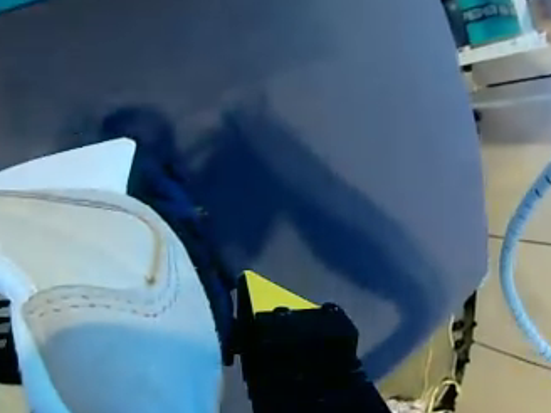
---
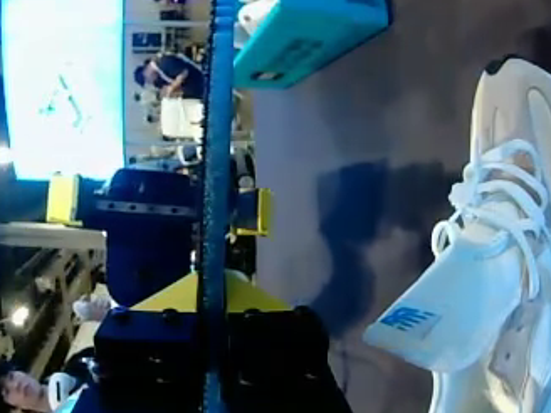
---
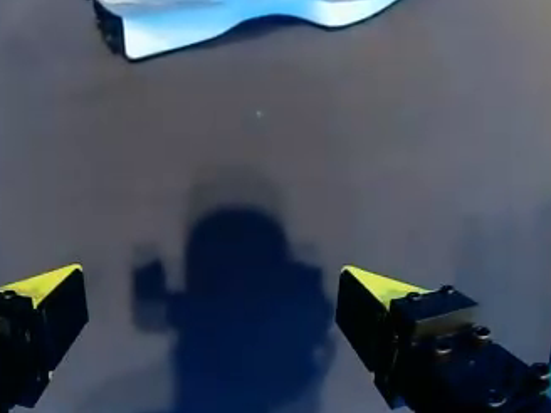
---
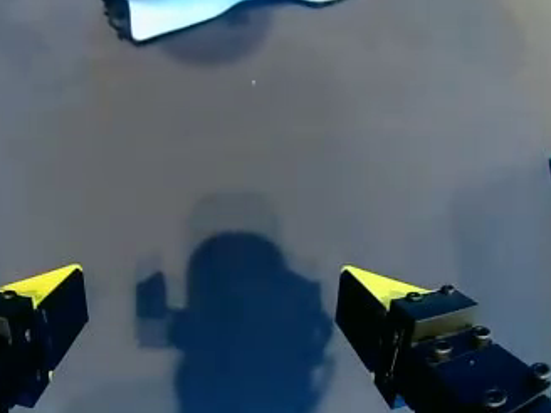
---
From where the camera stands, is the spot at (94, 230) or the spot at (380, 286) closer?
the spot at (380, 286)
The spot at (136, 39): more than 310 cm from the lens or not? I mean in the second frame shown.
yes
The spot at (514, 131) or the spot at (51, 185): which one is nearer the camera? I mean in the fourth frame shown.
the spot at (51, 185)
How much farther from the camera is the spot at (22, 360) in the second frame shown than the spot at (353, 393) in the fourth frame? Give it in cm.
532.0 cm
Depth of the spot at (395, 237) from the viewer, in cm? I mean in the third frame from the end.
40.2 cm
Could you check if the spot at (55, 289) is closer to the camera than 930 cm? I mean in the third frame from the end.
yes
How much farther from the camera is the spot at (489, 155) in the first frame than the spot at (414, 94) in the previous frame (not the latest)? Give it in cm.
147.2 cm
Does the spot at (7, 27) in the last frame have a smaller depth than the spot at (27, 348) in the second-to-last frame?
no
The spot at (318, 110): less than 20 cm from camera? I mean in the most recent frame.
no
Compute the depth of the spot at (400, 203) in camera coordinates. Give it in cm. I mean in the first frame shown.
48.7 cm
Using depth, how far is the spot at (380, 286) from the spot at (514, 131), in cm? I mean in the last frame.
28.2 cm
